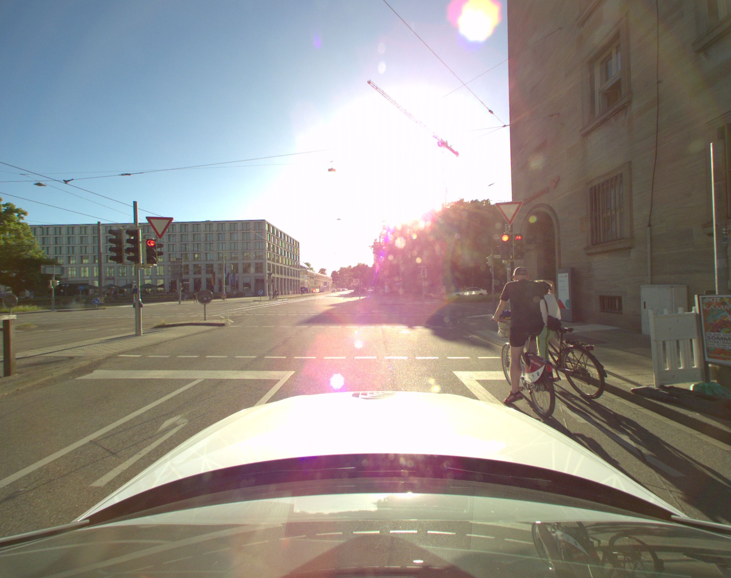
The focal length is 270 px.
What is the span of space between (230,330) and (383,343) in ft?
20.5

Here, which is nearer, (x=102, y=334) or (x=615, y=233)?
(x=615, y=233)

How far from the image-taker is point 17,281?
122ft

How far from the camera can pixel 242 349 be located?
7131mm

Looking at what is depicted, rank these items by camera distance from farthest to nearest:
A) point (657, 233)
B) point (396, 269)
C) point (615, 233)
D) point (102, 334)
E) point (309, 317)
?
point (396, 269)
point (309, 317)
point (102, 334)
point (615, 233)
point (657, 233)

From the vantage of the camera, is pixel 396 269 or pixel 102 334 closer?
pixel 102 334

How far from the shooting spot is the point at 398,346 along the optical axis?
7.37 m

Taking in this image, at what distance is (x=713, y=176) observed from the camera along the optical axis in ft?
11.7

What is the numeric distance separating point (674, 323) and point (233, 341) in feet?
30.8

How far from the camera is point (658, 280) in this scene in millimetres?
7115

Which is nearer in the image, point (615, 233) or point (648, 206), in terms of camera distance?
point (648, 206)

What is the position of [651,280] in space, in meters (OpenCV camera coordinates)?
(7.49, -0.18, 7.30)

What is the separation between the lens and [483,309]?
60.0 feet

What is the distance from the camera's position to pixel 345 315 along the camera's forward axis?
16274 mm

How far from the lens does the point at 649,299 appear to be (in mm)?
7028

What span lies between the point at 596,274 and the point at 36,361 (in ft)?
50.3

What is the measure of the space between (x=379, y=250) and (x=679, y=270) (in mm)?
42003

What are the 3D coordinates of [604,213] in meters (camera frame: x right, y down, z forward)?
(7.52, -2.33, 8.78)

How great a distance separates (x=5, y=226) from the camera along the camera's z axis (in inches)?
1623

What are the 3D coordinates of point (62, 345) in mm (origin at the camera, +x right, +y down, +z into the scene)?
(-9138, 1682, 8107)

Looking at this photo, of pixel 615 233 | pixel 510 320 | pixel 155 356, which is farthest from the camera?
pixel 615 233

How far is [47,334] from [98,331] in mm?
1616

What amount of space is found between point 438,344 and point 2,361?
10.1 m
